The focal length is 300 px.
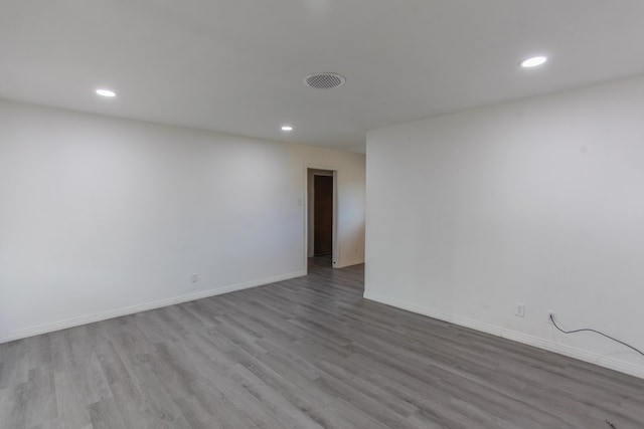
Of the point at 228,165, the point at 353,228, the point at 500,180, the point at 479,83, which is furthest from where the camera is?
the point at 353,228

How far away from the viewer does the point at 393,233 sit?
13.3ft

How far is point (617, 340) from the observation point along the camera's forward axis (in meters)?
2.50

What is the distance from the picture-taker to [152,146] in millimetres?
3871

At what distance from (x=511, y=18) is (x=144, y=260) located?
14.3 ft

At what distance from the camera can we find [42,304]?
3.19 m

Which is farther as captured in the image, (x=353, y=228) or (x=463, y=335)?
(x=353, y=228)

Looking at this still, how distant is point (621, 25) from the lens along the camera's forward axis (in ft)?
5.62

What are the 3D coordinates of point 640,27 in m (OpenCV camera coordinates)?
(1.86, -1.09, 1.73)

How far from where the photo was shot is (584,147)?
2.65 m

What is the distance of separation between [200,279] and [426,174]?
11.4 feet

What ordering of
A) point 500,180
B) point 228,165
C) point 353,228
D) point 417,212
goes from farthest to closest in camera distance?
point 353,228, point 228,165, point 417,212, point 500,180

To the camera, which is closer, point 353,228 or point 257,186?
point 257,186

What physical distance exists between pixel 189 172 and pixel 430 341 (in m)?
3.72

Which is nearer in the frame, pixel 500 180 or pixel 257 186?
pixel 500 180

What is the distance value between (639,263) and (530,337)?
1.10m

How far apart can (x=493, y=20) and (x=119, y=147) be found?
396 cm

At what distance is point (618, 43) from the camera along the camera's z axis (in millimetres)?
1910

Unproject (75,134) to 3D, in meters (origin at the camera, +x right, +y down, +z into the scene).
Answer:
(-2.76, -0.90, 3.32)

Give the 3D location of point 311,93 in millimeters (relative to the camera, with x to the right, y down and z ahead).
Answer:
(-100, -1145, 2807)

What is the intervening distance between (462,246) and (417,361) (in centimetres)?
145

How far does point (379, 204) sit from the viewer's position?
4.19m

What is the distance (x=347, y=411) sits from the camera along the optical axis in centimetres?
199
